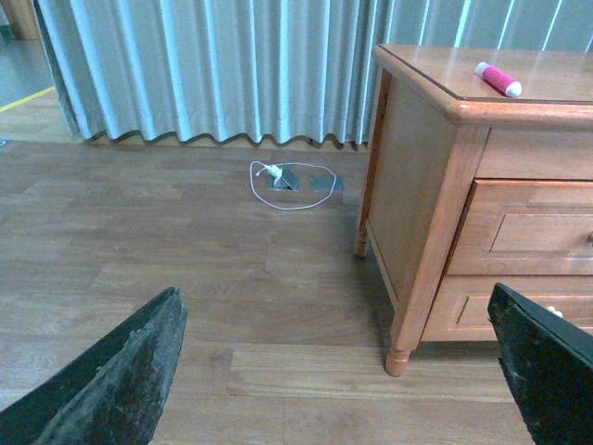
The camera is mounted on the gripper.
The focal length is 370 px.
**When you look at this photo, can you tell me which of the two, the wood floor at pixel (140, 241) or the spot at pixel (424, 425), is positioned farther away from the camera that took it?**
wood floor at pixel (140, 241)

**which one is more distant the spot at pixel (321, 247) or the spot at pixel (334, 116)**
spot at pixel (334, 116)

**What's the range from the camera to the spot at pixel (439, 247) (centimetres)? Leave out the unit.**
49.8

**What's the length of the vector from the wood floor at pixel (140, 241) to the spot at pixel (334, 116) (centimetres)? Leave out the unit.**
94.5

**What is the distance between the spot at pixel (283, 155) and the spot at pixel (183, 141), measured point to point (centimetres)? Leave out the unit.**
43.4

**If I'm looking through this camera, how far away is the spot at pixel (329, 184) (centimetres)? Leave out the unit.**
136.1

